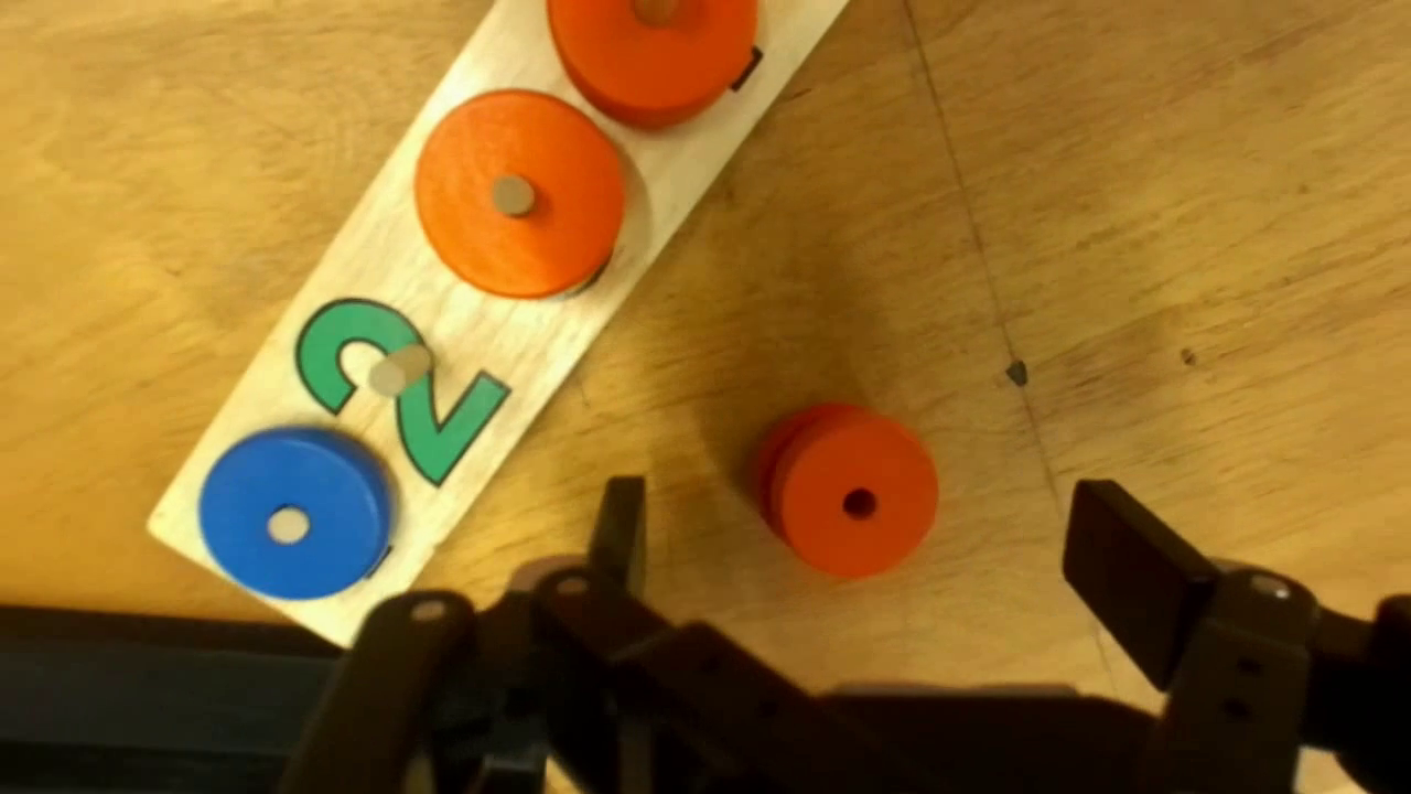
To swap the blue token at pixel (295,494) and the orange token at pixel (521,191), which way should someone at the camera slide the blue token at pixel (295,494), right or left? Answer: right
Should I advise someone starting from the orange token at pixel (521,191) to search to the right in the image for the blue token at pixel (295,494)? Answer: no
